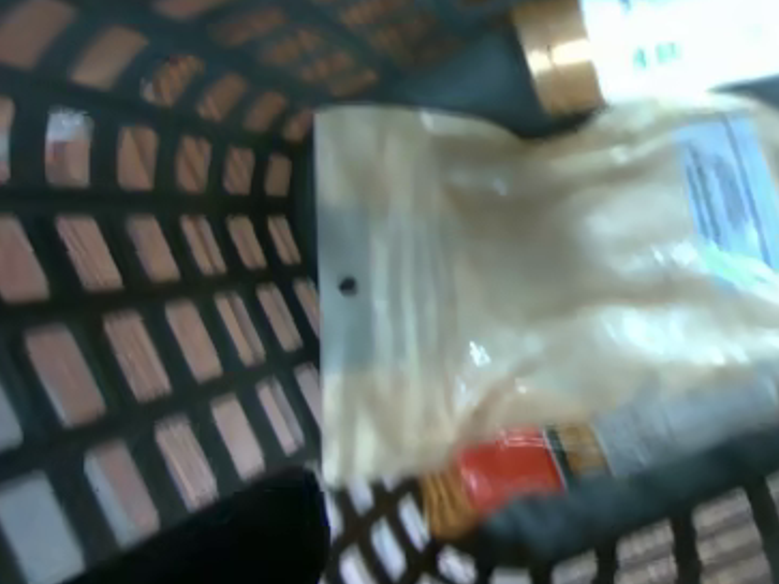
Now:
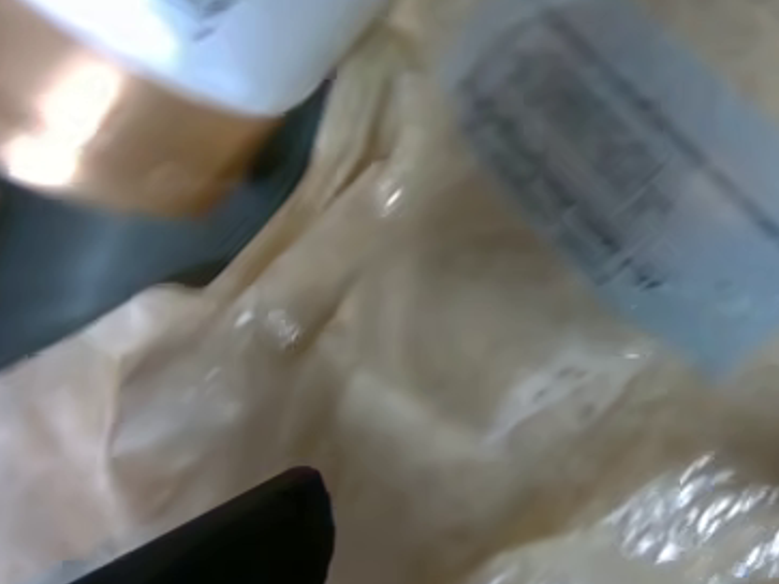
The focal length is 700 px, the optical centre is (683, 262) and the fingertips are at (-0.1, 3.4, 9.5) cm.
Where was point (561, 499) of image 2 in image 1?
[642, 299]
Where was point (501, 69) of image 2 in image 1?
[706, 149]
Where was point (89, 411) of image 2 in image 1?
[408, 149]
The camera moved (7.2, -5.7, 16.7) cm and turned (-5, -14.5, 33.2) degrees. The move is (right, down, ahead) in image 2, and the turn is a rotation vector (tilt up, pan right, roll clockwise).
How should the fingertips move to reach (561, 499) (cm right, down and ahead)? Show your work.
Same point in image 1: (642, 299)
Lens distortion: small
Without the rotation = (642, 299) rotated by (5, 14.5, -33.2) degrees = (821, 207)
Parallax in y = 207 − 499 = -292 px
Pixels from centre = 207 − 262 = -55 px
Depth = (focal length × move down − pixels from centre × move ahead) / parallax = (700 × (-5.7) − (-55) × 16.7) / (-292) = (-3990 − (-918.5)) / (-292) = -3071.5 / (-292) = 10.5 cm
Right of the camera = (x − centre x) × depth / focal length = (561 − 683) × 10.5 / 700 = -1.8 cm
Down from the camera = (y − centre y) × depth / focal length = (499 − 262) × 10.5 / 700 = 3.6 cm
From the fingertips = (right, down, depth) − fingertips = (-1.8, 3.6, 10.5) − (-0.1, 3.4, 9.5) = (-1.7, 0.2, 1.0) cm
Would closing now pinch that exact spot? maybe
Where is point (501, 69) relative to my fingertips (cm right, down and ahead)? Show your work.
Same point in image 1: (706, 149)
Lens distortion: small
Without the rotation = (706, 149) rotated by (5, 14.5, -33.2) degrees = (792, 39)
Parallax in x = 792 − 501 = 291 px
Pixels from centre = 792 − 683 = 109 px
Depth = (focal length × move right − pixels from centre × move ahead) / parallax = (700 × 7.2 − 109 × 16.7) / 291 = (5040 − 1820.3) / 291 = 3219.7 / 291 = 11.1 cm
Right of the camera = (x − centre x) × depth / focal length = (501 − 683) × 11.1 / 700 = -2.9 cm
Down from the camera = (y − centre y) × depth / focal length = (69 − 262) × 11.1 / 700 = -3.1 cm
From the fingertips = (right, down, depth) − fingertips = (-2.9, -3.1, 11.1) − (-0.1, 3.4, 9.5) = (-2.8, -6.5, 1.6) cm
Would closing now pinch that exact spot? no
